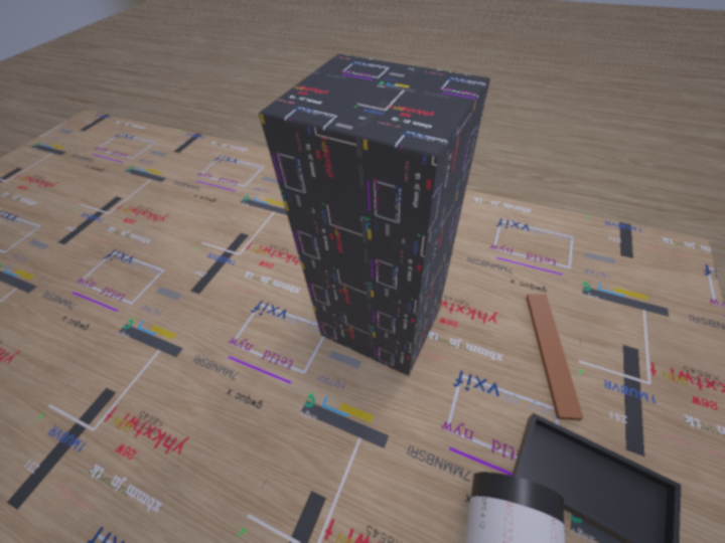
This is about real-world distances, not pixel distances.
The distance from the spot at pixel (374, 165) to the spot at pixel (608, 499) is 29.1 cm.
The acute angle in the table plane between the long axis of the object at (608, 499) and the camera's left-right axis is 30 deg.
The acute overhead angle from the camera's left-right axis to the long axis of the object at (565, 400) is 86 deg.
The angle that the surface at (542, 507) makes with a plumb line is 73 deg.
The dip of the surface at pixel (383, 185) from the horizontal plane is 90 deg.
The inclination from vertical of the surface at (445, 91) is 90 deg.
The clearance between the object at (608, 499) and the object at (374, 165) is 10.3 cm.
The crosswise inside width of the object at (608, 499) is 4.6 cm.
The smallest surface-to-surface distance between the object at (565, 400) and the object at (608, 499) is 1.0 cm.
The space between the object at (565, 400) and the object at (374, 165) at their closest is 9.0 cm.
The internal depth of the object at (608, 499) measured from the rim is 1.0 cm.
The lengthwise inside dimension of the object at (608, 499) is 9.6 cm.
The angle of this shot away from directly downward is 39 deg.
